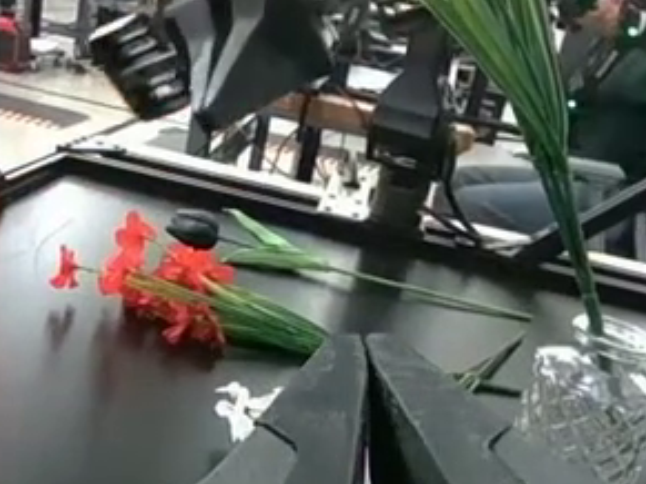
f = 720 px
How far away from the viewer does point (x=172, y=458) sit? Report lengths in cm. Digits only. 36.7
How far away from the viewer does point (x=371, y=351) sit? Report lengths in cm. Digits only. 9.8
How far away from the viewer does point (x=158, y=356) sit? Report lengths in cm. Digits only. 45.8
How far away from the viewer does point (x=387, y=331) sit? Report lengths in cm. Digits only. 56.2
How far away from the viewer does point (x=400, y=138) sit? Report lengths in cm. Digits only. 71.7
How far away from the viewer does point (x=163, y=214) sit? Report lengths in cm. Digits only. 71.4
